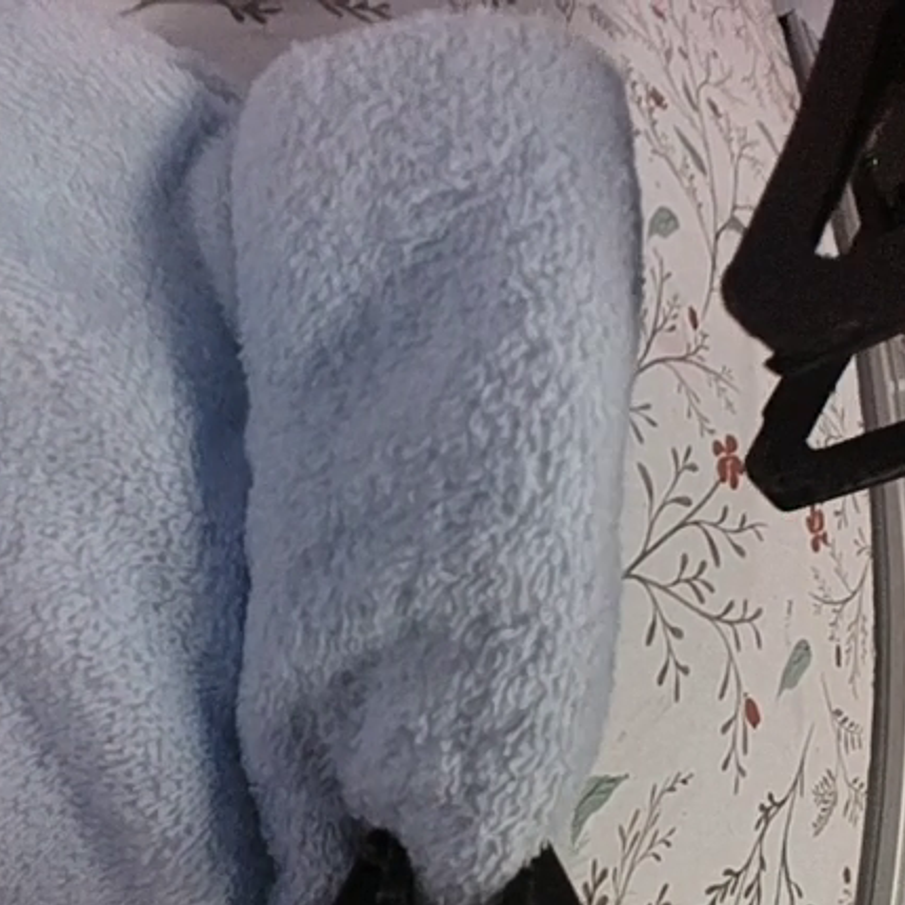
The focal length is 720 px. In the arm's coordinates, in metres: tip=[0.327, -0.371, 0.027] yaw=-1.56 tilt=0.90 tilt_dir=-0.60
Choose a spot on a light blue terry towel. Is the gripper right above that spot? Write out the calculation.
Light blue terry towel: at (55, 251)
Going straight down, the gripper lands at: (457, 857)
Offset right in the picture ≈ -0.062 m
Offset up in the picture ≈ 0.085 m
Picture right, in the arm's axes = (cos(yaw), sin(yaw)) = (cos(-1.56), sin(-1.56)) = (0.011, -1.000)
Picture up, in the arm's axes = (-sin(yaw), cos(yaw)) = (1.000, 0.011)
Move = offset right × picture right + offset up × picture up = -0.062 × (0.011, -1.000) + 0.085 × (1.000, 0.011) = (0.084, 0.063) m
Goal = tip + move = (0.327, -0.371) + (0.084, 0.063) = (0.411, -0.308) m
Distance to move = √(0.084² + 0.063²) = 0.105 m
Lined up (within 0.02 m)? 0.105 ≥ 0.02, so no
